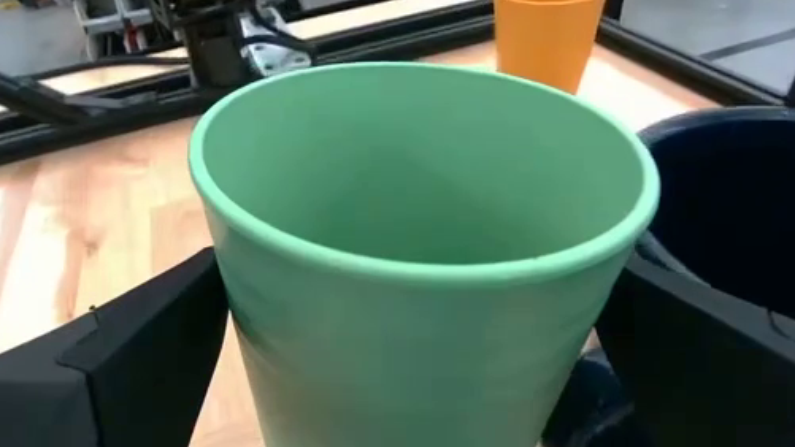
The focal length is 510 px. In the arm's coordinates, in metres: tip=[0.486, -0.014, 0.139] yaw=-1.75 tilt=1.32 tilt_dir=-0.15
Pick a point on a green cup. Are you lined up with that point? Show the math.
Green cup: pixel (430, 195)
Spot straight below the gripper: below the picture
Offset right in the picture ≈ 0.008 m
Offset up in the picture ≈ 0.026 m
Picture right, in the arm's axes = (cos(yaw), sin(yaw)) = (cos(-1.75), sin(-1.75)) = (-0.178, -0.984)
Picture up, in the arm's axes = (-sin(yaw), cos(yaw)) = (0.984, -0.178)
Move = offset right * picture right + offset up * picture up = 0.008 * (-0.178, -0.984) + 0.026 * (0.984, -0.178) = (0.024, -0.013) m
New position = tip + move = (0.486, -0.014) + (0.024, -0.013) = (0.510, -0.027) m
Distance to move = sqrt(0.024^2 + (-0.013)^2) = 0.027 m
Lined up (within 0.02 m)? 0.027 >= 0.02, so no
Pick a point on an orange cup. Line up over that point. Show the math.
Orange cup: pixel (537, 29)
Spot straight below the gripper: below the picture
Offset right in the picture ≈ 0.108 m
Offset up in the picture ≈ 0.274 m
Picture right, in the arm's axes = (cos(yaw), sin(yaw)) = (cos(-1.75), sin(-1.75)) = (-0.178, -0.984)
Picture up, in the arm's axes = (-sin(yaw), cos(yaw)) = (0.984, -0.178)
Move = offset right * picture right + offset up * picture up = 0.108 * (-0.178, -0.984) + 0.274 * (0.984, -0.178) = (0.250, -0.155) m
New position = tip + move = (0.486, -0.014) + (0.250, -0.155) = (0.736, -0.169) m
Distance to move = sqrt(0.250^2 + (-0.155)^2) = 0.294 m
Lined up already (within 0.02 m)? 0.294 >= 0.02, so no
